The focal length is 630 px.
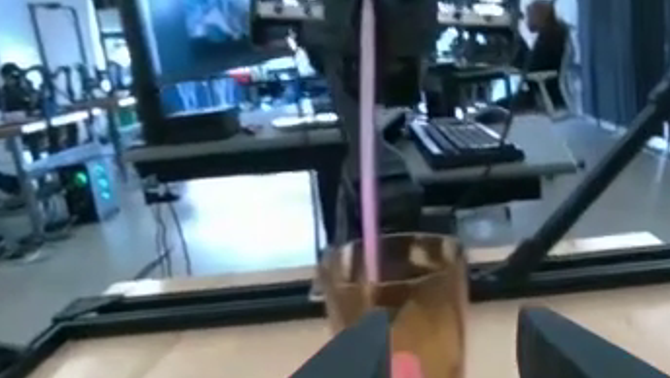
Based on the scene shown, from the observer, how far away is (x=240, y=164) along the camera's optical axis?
114.1 cm

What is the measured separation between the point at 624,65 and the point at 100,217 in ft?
13.89

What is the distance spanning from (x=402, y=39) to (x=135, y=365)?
43.8cm

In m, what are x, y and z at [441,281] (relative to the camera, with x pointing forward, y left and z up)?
(0.345, -0.059, -0.051)

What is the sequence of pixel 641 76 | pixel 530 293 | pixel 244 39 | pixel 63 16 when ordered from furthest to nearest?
pixel 63 16
pixel 641 76
pixel 244 39
pixel 530 293

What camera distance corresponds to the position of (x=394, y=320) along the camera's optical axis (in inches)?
13.31

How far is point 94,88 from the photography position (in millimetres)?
5534

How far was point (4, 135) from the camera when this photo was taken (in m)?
4.58

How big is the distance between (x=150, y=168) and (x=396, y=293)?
913 mm

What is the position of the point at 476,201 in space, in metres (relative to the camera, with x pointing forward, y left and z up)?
(1.025, -0.234, -0.021)

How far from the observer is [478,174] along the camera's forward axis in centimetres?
101.3

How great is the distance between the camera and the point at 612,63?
4.74 meters

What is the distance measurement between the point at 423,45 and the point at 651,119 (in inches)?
13.80

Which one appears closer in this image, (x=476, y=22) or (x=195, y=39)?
(x=476, y=22)

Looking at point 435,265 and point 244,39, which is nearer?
point 435,265

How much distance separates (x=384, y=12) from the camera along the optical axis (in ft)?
1.29

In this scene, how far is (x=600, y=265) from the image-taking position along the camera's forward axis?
706 millimetres

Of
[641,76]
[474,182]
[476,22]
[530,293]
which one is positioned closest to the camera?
[476,22]

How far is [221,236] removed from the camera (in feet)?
11.66

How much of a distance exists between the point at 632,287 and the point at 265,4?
48.7cm

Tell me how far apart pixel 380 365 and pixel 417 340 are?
26.8 cm

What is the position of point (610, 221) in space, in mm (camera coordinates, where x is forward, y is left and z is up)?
(3258, -1479, -171)
